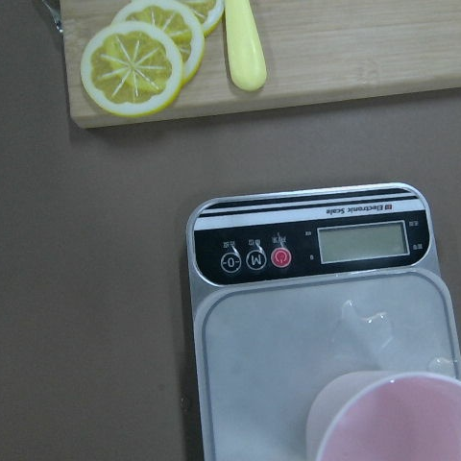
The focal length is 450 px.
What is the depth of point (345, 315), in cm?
24.5
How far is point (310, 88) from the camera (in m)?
0.287
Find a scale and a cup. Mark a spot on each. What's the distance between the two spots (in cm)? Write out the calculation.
Scale: pixel (318, 287), depth ≈ 24.6 cm
Cup: pixel (369, 415), depth ≈ 22.9 cm
Difference in the image plane ≈ 6.8 cm
Depth difference = 24.6 − 22.9 = 1.7 cm
Total distance = √(difference in the image plane² + depth difference²) = √(6.8² + 1.7²) = 7.0 cm
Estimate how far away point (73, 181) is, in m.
0.275
